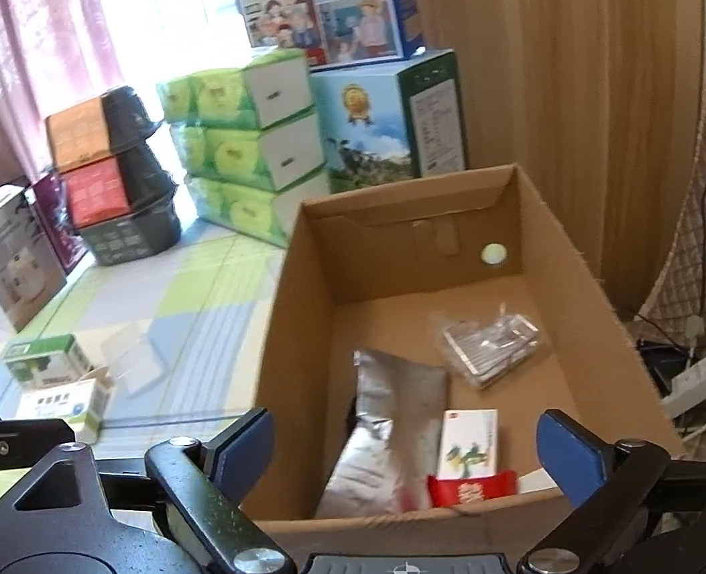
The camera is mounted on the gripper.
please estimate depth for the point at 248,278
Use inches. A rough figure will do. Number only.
25
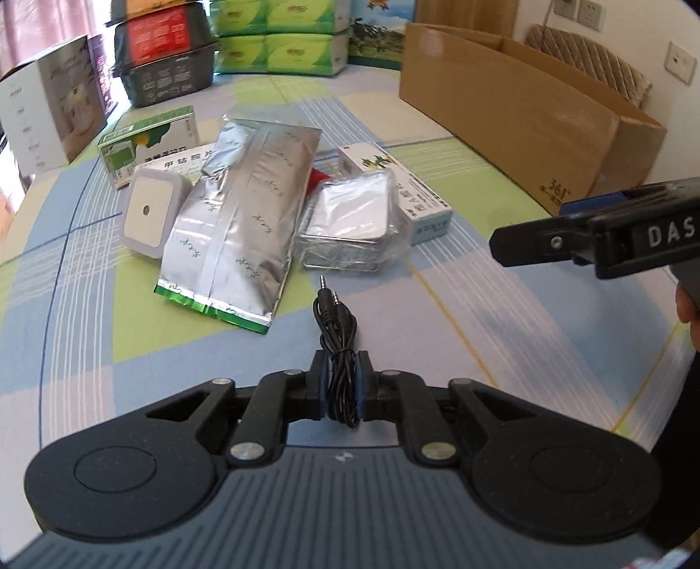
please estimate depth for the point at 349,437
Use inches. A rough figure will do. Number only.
6
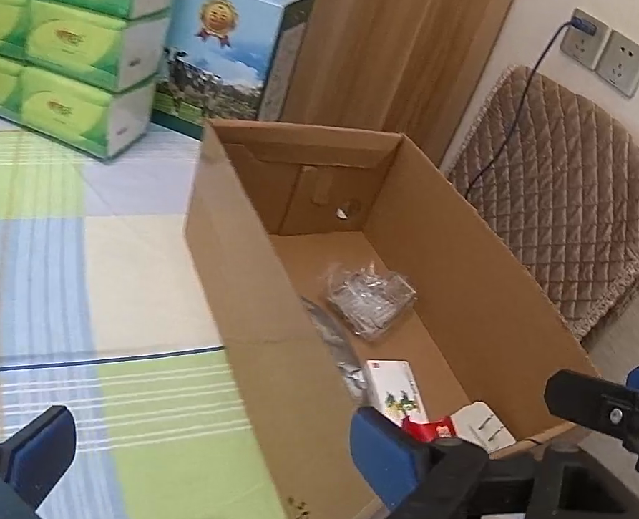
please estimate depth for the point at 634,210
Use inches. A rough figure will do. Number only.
27
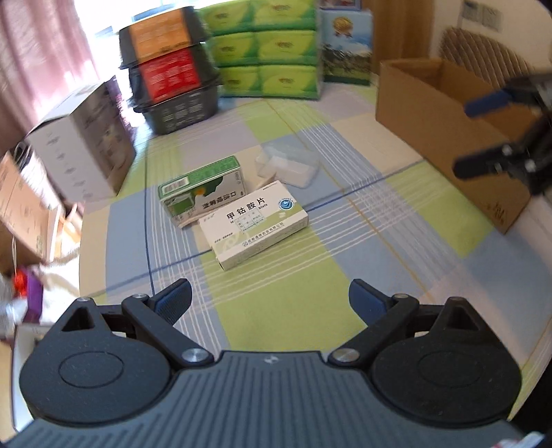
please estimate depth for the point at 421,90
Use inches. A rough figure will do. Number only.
13
